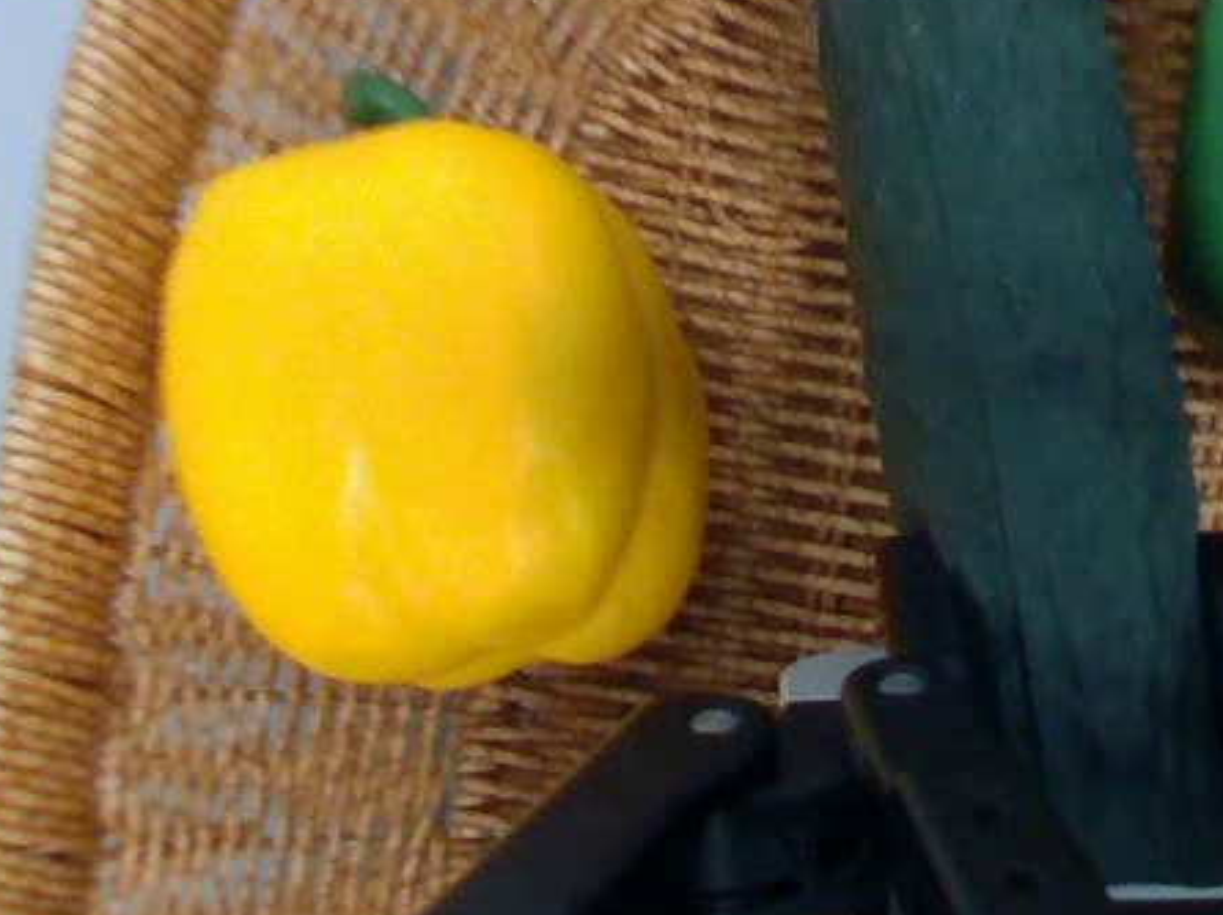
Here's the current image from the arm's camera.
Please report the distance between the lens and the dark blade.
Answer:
17.6 cm.
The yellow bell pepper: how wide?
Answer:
7.5 cm
